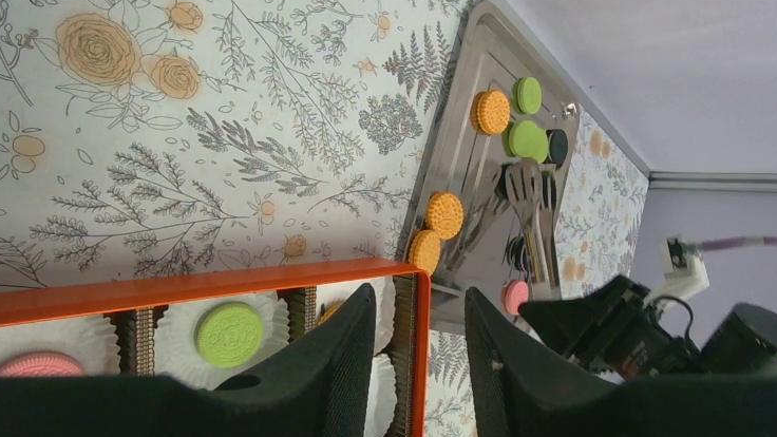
**Please say which is farther from the gripper's fingertips: the tray at (467, 157) or the orange cookie at (427, 242).
[A] the tray
[B] the orange cookie**
[A]

**Name the object, the pink cookie at (38, 363) or the tan-orange cookie at (446, 207), that is closer to the gripper's fingertips.
[A] the pink cookie
[B] the tan-orange cookie**
[A]

